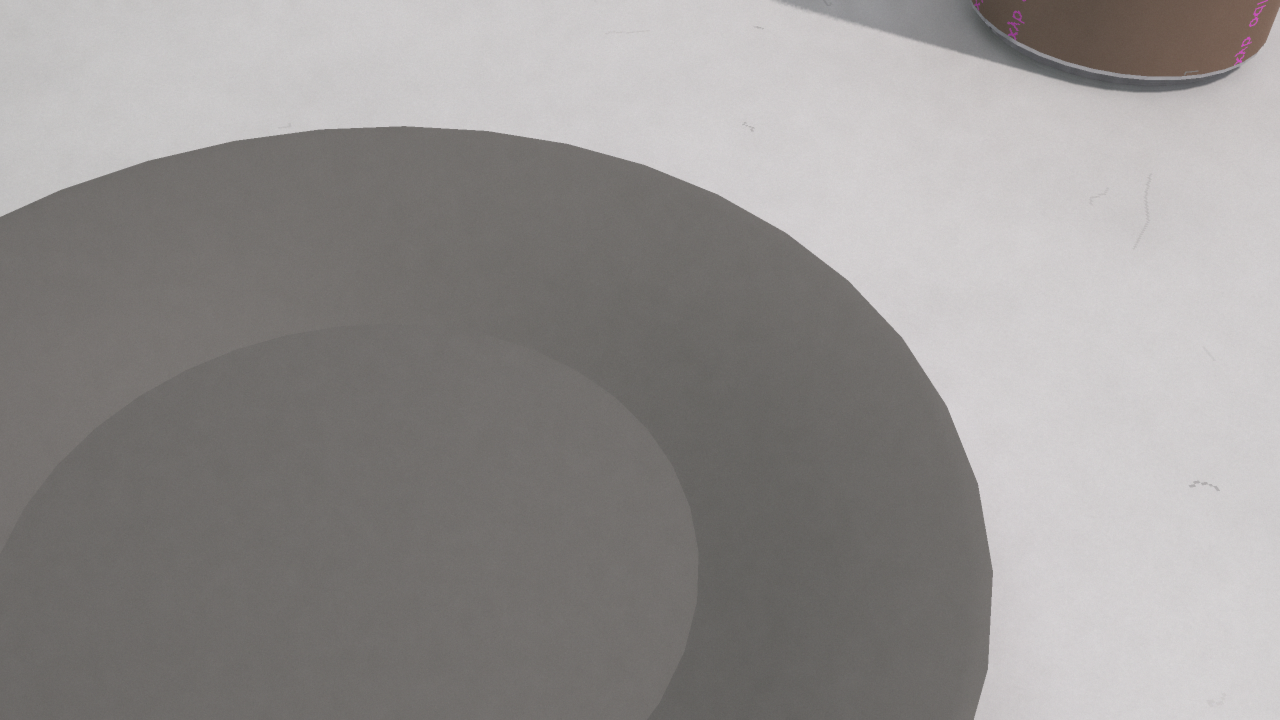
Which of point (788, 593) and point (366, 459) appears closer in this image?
point (788, 593)

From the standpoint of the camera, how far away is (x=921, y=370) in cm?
21.0

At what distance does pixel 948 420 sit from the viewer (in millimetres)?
202

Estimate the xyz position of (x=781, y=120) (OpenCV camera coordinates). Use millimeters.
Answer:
(32, -54, 298)

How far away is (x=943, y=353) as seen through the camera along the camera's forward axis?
243 mm

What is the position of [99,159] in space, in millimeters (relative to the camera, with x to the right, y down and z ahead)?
(-114, -42, 279)

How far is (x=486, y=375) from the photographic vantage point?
229mm

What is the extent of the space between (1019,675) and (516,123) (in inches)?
6.42

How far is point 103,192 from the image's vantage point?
9.41 inches

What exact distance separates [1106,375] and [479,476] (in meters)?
0.114

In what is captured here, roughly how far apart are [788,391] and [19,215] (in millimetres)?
137

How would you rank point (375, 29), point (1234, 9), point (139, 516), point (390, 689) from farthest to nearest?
point (375, 29), point (1234, 9), point (139, 516), point (390, 689)

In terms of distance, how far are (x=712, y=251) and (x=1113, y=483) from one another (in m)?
0.078

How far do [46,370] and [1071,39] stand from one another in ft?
0.751

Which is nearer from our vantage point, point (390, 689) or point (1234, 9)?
point (390, 689)

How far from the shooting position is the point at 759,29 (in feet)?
1.073

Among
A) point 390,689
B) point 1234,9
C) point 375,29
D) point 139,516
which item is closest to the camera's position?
point 390,689

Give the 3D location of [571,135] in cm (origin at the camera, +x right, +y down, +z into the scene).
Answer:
(-1.5, -4.9, 29.1)

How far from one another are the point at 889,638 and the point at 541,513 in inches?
2.30

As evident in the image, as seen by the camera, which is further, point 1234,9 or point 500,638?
point 1234,9

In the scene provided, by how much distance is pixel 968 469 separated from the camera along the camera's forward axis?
195 millimetres

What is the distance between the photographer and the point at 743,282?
0.757 feet

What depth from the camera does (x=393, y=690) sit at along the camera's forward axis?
183mm
